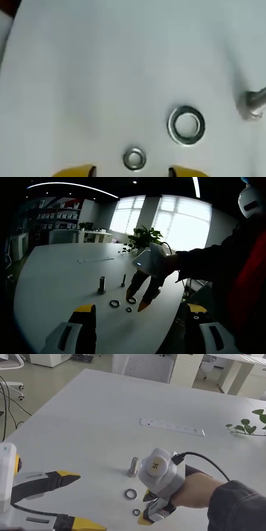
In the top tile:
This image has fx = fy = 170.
(1) How wide do my fingers need to spread to hold the small washer at (134,157), in cm? Format: JSON
Solution: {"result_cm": 1.9}
(2) Give the depth of the small washer at (134,157) relative to the camera. In cm, please. Format: JSON
Solution: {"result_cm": 13.9}
